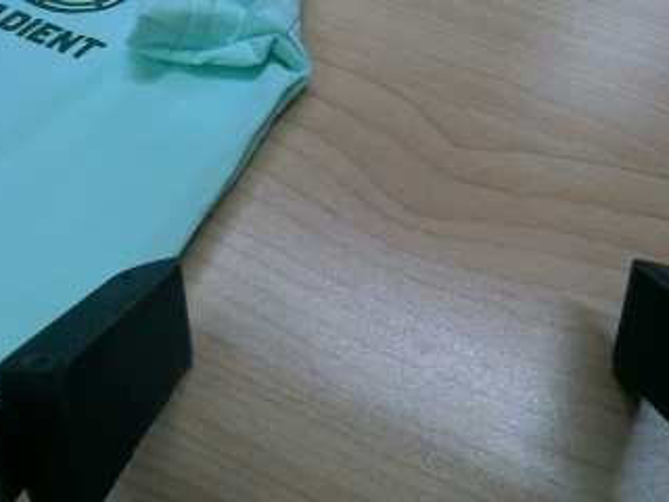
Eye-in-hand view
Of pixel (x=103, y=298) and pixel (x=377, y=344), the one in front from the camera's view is pixel (x=103, y=298).
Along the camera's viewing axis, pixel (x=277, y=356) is 10.0cm out.
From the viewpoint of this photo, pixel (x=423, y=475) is 8.7cm away.
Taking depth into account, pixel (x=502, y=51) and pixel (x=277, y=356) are 11.3cm apart.
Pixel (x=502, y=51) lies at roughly 13.7cm from the camera.
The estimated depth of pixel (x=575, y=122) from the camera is 12.3cm.
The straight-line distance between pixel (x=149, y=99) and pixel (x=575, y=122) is 12.1cm.
